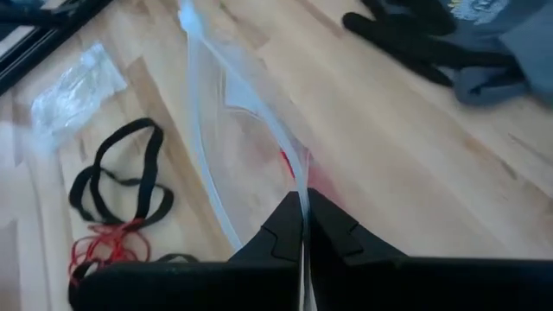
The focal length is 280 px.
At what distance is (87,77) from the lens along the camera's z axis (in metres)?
0.45

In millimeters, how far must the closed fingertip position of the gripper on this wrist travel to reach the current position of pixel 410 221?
147

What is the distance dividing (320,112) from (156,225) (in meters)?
0.21

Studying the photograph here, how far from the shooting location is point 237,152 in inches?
11.56

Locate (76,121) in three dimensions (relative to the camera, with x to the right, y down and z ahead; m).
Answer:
(-0.298, -0.051, 0.419)

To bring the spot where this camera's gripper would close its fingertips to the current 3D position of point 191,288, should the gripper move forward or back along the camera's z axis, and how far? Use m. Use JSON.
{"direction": "back", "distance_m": 0.075}

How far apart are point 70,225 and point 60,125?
17.3cm

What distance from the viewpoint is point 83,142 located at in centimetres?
39.5

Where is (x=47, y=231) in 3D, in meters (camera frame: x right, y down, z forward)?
(-0.291, 0.099, 0.357)

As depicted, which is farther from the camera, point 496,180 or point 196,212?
point 196,212

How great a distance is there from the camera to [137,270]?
0.114ft

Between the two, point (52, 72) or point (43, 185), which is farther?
point (52, 72)

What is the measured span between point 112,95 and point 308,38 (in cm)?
29.5

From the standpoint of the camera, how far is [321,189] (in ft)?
0.82

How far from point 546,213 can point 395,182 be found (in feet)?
0.32

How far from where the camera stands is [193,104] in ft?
1.13

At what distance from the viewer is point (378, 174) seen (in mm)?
237

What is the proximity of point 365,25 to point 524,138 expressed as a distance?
0.17 meters

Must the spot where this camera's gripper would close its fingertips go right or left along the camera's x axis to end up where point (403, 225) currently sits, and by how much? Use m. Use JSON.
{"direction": "right", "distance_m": 0.089}

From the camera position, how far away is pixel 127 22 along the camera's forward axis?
467 millimetres

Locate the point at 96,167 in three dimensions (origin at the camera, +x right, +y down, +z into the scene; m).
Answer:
(-0.219, 0.015, 0.343)

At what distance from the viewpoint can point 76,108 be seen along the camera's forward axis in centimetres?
43.1

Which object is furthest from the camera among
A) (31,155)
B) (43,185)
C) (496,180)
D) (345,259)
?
(31,155)

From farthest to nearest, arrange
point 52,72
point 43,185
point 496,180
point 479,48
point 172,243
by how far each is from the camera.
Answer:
point 52,72 → point 43,185 → point 172,243 → point 479,48 → point 496,180

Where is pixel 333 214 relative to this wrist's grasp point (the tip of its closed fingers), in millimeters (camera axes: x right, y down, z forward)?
(6, -2, -29)

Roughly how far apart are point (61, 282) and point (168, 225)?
5.97 inches

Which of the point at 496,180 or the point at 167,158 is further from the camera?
the point at 167,158
